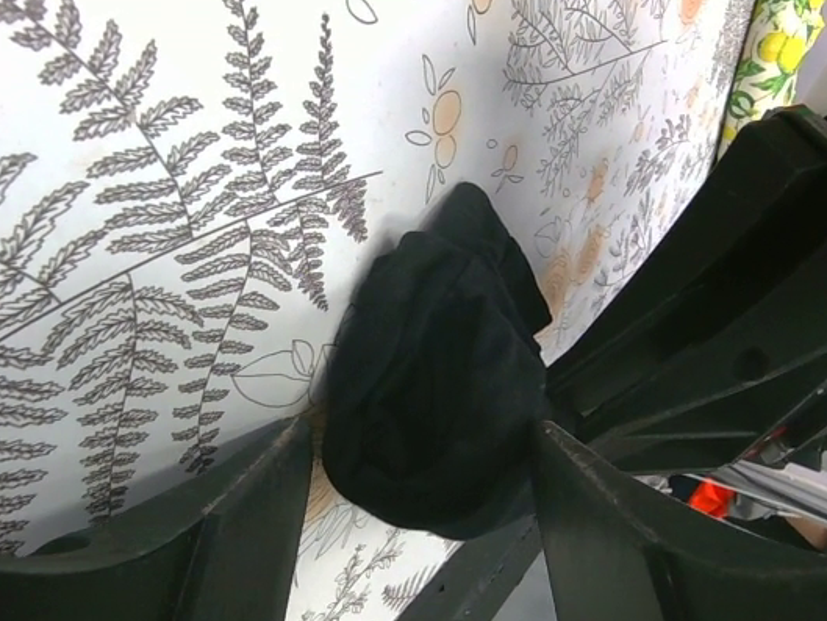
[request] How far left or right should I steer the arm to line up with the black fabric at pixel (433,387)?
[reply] right by 4 millimetres
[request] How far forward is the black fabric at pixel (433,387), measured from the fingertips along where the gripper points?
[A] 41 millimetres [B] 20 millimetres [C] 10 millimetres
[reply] [C] 10 millimetres
